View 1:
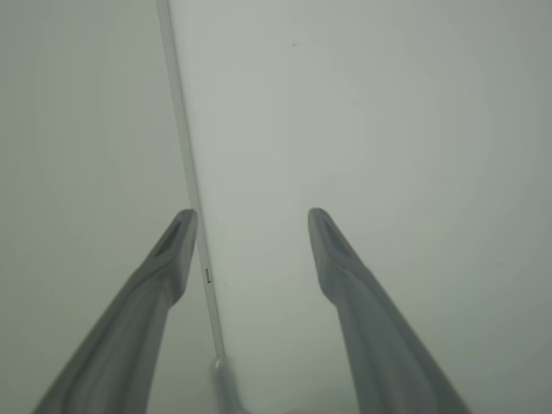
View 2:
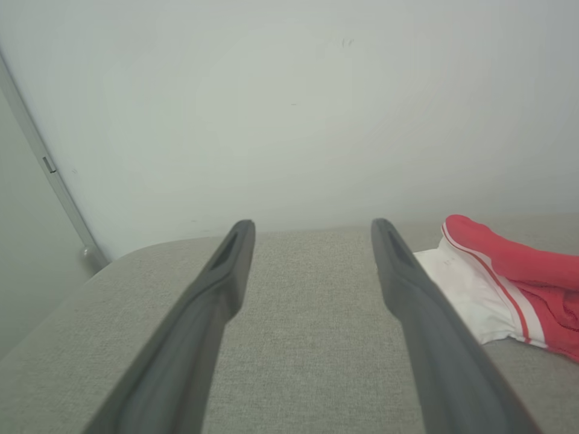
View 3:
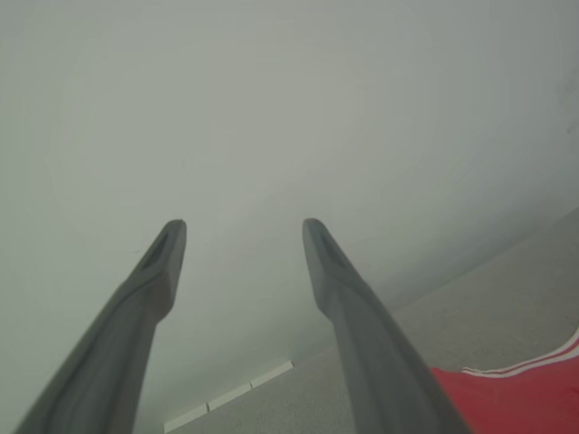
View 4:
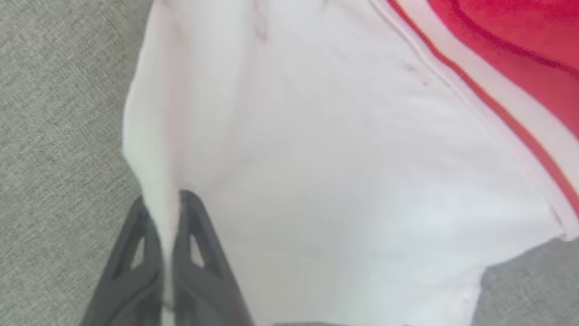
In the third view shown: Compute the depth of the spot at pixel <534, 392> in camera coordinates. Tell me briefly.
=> About 27.2 centimetres.
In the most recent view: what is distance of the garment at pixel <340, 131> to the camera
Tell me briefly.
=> Close to 15.3 centimetres.
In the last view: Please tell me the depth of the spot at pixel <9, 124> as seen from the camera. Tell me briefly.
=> Close to 14.3 centimetres.
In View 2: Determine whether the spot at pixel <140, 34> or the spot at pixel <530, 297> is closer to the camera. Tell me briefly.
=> It looks like the spot at pixel <530, 297> is nearer.
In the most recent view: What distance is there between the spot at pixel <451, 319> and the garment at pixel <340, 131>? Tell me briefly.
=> I'd say 7.0 centimetres.
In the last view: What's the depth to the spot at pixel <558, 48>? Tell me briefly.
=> Estimated at 15.4 centimetres.
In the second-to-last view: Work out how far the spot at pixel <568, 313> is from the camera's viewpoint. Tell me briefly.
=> About 33.2 centimetres from the camera.
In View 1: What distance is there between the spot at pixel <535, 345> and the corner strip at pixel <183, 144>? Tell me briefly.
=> About 71.9 centimetres.
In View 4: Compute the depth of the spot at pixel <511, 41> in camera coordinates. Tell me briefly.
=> That's 15.3 centimetres.
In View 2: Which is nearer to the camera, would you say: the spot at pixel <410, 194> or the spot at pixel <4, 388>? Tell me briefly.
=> The spot at pixel <4, 388>.
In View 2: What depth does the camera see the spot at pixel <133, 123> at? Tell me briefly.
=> About 61.3 centimetres.
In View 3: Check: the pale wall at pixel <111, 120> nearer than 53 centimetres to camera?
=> Yep.
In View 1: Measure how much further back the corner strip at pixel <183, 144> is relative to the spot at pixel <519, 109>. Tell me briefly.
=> It's 23.2 centimetres deeper.
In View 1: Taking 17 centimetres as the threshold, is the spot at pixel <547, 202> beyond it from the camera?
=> Yep.
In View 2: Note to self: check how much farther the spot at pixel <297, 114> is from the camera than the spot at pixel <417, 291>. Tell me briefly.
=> Approximately 47.9 centimetres.
